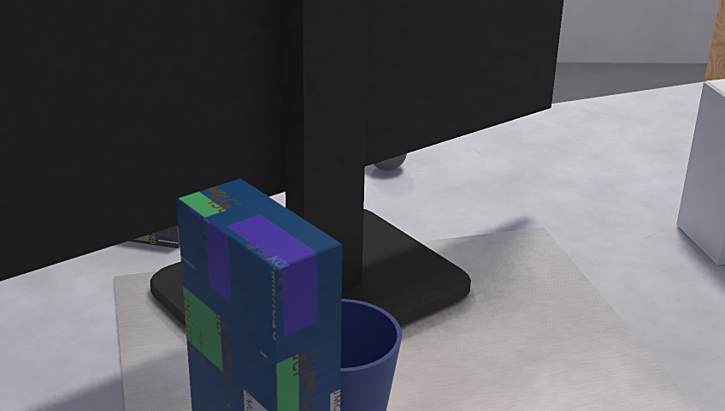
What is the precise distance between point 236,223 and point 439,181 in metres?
0.512

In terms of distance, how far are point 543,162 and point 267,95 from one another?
419 mm

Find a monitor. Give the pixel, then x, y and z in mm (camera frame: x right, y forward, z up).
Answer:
(252,115), at (-77, 708, 63)

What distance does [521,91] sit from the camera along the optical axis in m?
0.875

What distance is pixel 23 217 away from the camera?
2.066 ft

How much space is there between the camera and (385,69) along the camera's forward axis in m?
0.768

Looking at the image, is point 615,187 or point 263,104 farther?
point 615,187

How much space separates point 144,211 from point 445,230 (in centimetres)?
31.8

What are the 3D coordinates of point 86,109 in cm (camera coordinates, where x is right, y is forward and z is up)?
(-17.1, 62.7, 6.0)

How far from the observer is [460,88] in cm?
82.7

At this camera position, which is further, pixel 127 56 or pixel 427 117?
pixel 427 117

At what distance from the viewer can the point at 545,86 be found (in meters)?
0.892

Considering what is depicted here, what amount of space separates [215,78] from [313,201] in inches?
4.75

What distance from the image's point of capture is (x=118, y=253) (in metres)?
0.863

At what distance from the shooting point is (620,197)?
975 millimetres

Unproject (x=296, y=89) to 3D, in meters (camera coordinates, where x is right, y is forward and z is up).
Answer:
(-0.046, 0.700, 0.080)

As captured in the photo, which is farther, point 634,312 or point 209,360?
point 634,312

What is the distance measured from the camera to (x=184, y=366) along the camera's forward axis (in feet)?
2.371
